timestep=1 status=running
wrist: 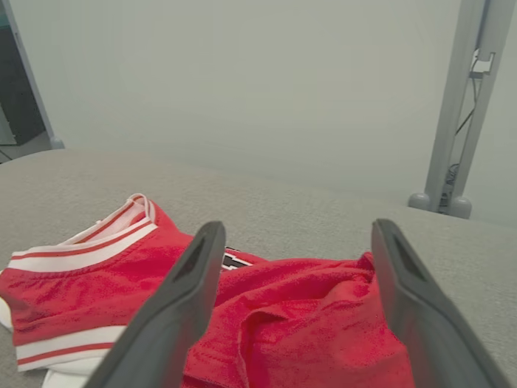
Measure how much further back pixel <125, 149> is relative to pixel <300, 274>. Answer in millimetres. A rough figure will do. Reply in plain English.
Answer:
Just about 761 millimetres.
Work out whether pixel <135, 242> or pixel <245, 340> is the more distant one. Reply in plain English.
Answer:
Pixel <135, 242> is the more distant one.
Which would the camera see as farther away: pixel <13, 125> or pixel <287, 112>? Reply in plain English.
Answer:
Pixel <13, 125>.
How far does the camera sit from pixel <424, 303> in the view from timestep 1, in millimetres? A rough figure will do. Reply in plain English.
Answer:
Depth: 74 millimetres.
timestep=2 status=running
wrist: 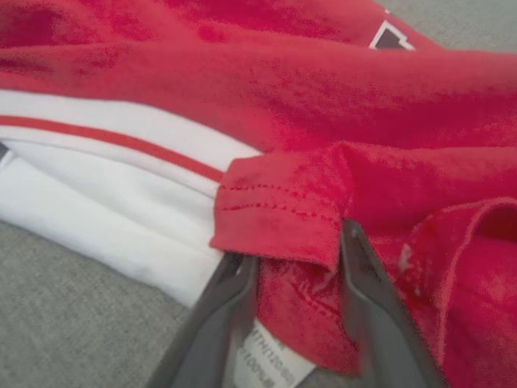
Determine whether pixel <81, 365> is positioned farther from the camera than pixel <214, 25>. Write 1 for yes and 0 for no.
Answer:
0
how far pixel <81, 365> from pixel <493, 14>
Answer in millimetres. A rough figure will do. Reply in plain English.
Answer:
Roughly 269 millimetres in a straight line.
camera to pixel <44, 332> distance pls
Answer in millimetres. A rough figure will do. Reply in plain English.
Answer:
Looks like 114 millimetres.
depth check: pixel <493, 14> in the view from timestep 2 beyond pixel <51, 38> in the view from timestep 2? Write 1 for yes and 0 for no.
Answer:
1
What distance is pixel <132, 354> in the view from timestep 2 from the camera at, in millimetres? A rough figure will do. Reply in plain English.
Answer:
Roughly 108 millimetres.
